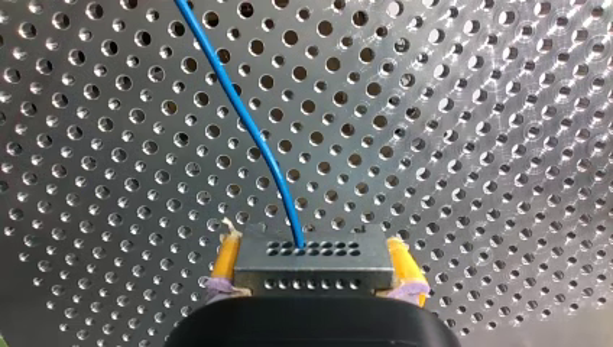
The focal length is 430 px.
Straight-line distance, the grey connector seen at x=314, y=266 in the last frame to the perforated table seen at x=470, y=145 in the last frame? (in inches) A straight line from the grey connector seen at x=314, y=266 in the last frame to the perforated table seen at x=470, y=145 in the last frame would be 7.6 inches long.
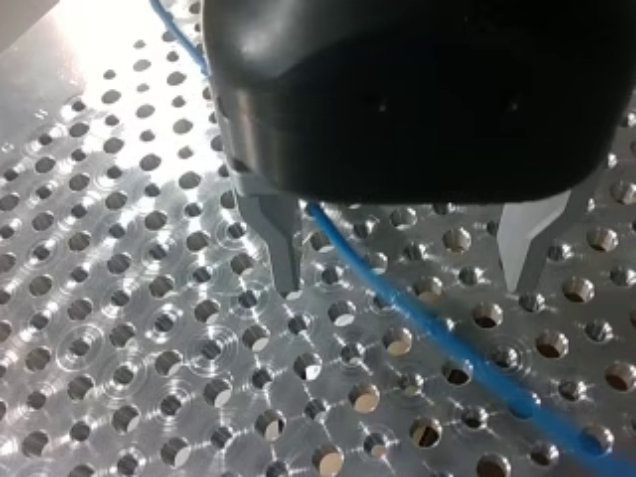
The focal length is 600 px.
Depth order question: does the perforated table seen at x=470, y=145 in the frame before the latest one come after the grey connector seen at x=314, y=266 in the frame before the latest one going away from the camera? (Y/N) Y.
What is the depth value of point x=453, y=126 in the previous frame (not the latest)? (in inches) The scene depth at point x=453, y=126 in the previous frame (not the latest) is 10.5 inches.
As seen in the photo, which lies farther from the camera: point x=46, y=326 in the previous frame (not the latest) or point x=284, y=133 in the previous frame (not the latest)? Given point x=46, y=326 in the previous frame (not the latest) and point x=284, y=133 in the previous frame (not the latest), the farther one from the lens is point x=46, y=326 in the previous frame (not the latest).
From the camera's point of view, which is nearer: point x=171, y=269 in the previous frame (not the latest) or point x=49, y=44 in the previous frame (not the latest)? In the depth comparison of point x=171, y=269 in the previous frame (not the latest) and point x=49, y=44 in the previous frame (not the latest), the closer one is point x=49, y=44 in the previous frame (not the latest).
